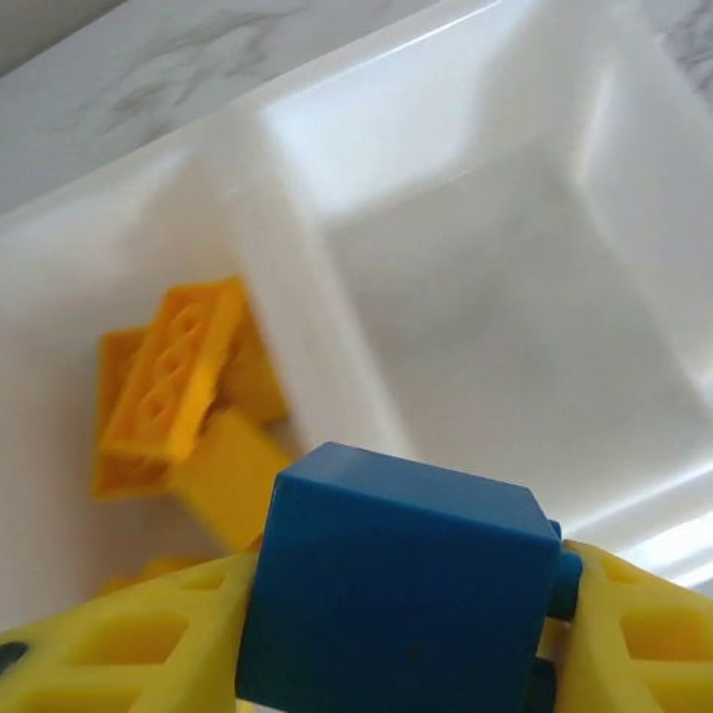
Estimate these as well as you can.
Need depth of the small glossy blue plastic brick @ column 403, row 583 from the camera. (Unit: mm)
73 mm.
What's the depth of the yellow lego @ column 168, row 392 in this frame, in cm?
It's about 20.0 cm away.
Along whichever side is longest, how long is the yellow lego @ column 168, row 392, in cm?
It's 6.4 cm long.
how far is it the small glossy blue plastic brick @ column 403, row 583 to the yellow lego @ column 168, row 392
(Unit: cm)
Best guess: 15.0 cm.
